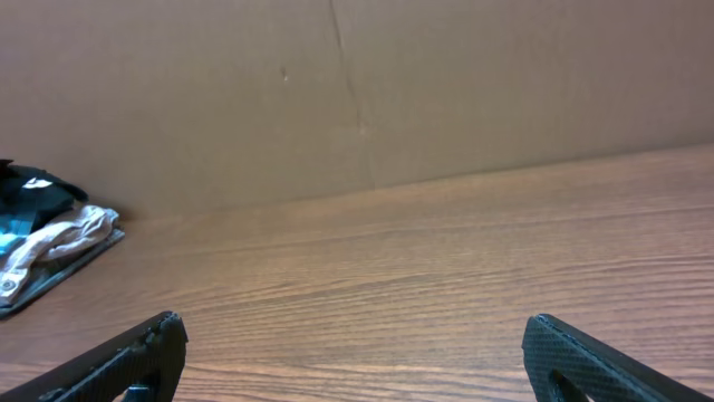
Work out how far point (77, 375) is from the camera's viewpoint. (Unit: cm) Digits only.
6.1
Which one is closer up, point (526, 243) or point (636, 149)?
point (526, 243)
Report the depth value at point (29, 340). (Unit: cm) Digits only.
47.5
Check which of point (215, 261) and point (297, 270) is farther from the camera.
point (215, 261)
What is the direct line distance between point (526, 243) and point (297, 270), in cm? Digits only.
28.0
